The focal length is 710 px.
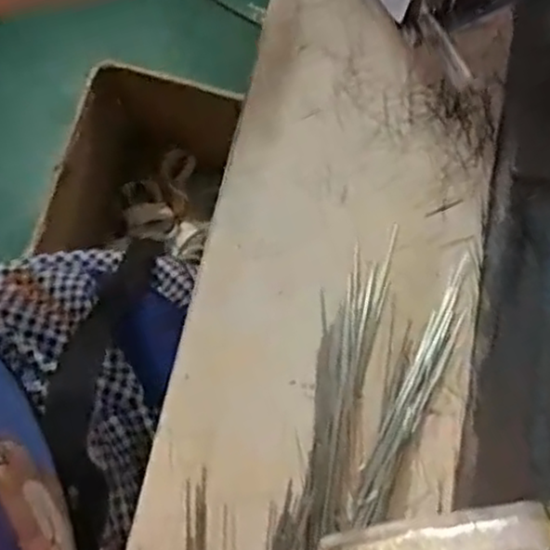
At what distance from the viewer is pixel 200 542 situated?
0.386 metres

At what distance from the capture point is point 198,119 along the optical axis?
98.9 cm

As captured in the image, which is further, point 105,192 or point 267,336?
point 105,192

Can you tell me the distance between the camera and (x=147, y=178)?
1.044 m

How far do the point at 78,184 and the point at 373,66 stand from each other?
690 mm

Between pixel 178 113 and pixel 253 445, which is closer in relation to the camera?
pixel 253 445

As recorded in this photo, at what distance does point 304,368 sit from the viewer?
1.315ft

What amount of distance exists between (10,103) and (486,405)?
3.460 feet

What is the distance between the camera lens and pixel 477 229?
417 millimetres

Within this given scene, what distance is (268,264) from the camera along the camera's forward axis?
0.413 m

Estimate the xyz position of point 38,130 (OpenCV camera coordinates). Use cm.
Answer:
(-40.6, -25.0, 122.0)

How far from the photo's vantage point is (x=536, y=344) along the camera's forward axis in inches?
14.36

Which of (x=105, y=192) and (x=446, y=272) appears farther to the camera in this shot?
(x=105, y=192)

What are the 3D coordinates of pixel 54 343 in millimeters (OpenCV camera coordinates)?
(-136, 41, 453)

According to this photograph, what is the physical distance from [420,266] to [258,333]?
4.02 inches

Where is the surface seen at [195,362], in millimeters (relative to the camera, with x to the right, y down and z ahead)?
(-44, 48, 405)

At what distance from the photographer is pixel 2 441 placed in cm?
32.5

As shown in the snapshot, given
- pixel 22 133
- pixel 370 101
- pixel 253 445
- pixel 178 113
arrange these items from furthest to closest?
1. pixel 22 133
2. pixel 178 113
3. pixel 370 101
4. pixel 253 445

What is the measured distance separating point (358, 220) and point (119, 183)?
0.688 m

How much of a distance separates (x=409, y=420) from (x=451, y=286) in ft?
0.261

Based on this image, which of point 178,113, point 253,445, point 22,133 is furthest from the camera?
point 22,133

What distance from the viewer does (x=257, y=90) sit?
435 millimetres

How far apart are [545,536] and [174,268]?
347 millimetres
